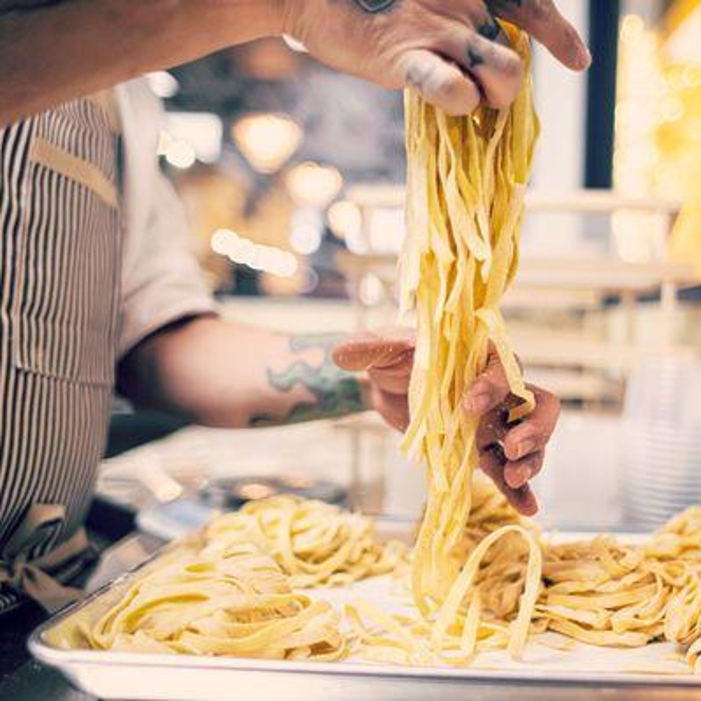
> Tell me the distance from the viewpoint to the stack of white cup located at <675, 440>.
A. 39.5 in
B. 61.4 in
A. 39.5 in
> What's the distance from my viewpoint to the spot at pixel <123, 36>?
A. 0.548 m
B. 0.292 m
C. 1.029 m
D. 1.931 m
A. 0.548 m
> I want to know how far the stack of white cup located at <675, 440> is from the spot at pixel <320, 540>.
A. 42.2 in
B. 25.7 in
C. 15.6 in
C. 15.6 in
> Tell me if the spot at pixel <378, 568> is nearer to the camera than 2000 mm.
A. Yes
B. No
A. Yes
